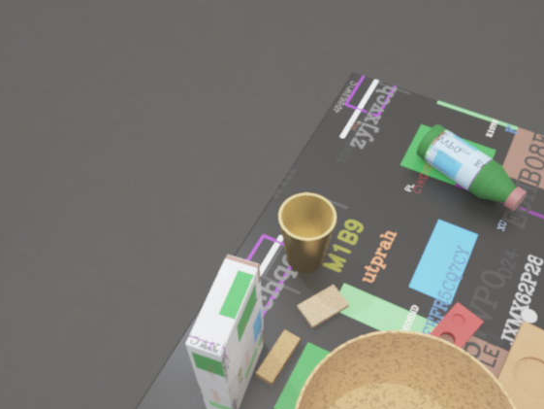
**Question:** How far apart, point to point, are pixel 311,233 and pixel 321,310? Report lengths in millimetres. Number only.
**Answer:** 103

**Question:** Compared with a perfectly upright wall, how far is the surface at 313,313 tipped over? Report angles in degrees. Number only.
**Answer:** 90

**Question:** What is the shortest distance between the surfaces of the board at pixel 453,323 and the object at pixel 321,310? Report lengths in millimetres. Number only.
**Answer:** 99

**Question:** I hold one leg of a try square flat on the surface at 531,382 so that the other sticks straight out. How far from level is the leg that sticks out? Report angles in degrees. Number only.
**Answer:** 90

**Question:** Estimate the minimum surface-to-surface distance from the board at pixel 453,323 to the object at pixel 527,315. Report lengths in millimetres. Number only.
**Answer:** 51

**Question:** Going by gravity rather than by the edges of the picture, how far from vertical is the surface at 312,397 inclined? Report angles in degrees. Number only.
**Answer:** 9

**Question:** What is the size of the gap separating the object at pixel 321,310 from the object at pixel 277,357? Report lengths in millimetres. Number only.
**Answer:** 23

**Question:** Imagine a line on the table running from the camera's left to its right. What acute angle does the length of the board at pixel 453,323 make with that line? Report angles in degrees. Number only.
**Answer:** 46

